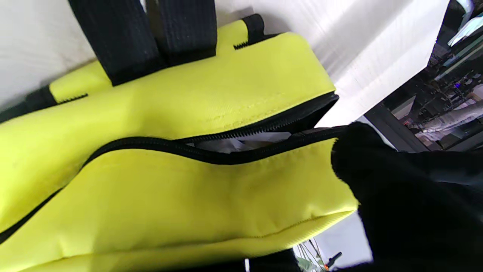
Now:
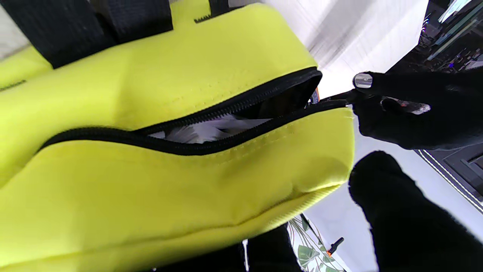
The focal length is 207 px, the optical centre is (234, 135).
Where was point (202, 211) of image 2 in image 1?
[240, 220]
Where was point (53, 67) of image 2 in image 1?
[113, 84]
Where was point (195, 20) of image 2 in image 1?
[234, 46]
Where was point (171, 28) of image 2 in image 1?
[214, 54]
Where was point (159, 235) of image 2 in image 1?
[206, 239]
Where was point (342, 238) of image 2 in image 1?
[341, 252]
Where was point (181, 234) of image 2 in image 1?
[224, 239]
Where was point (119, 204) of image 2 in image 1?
[173, 209]
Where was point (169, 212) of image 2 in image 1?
[214, 219]
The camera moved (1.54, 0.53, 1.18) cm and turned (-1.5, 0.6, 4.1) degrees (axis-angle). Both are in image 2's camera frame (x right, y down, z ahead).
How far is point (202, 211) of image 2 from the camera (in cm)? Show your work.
Same point in image 1: (240, 220)
Lens distortion: small
With the camera's turn undone = (240, 220) rotated by (1.5, -0.6, -4.1) degrees = (244, 213)
Parallax in x = 244 - 202 = 42 px
Pixels from centre = 244 - 234 = 10 px
Depth = (focal length * move right - pixels from centre * move ahead) / parallax = (207 * 1.54 - 10 * 1.18) / 42 = (318.78 - 11.8) / 42 = 306.98 / 42 = 7.3 cm
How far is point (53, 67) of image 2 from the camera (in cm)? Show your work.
Same point in image 1: (113, 84)
Lens distortion: small
With the camera's turn undone = (113, 84) rotated by (1.5, -0.6, -4.1) degrees = (106, 87)
Parallax in x = 106 - 53 = 53 px
Pixels from centre = 106 - 234 = -128 px
Depth = (focal length * move right - pixels from centre * move ahead) / parallax = (207 * 1.54 - (-128) * 1.18) / 53 = (318.78 - (-151.04)) / 53 = 469.82 / 53 = 8.9 cm
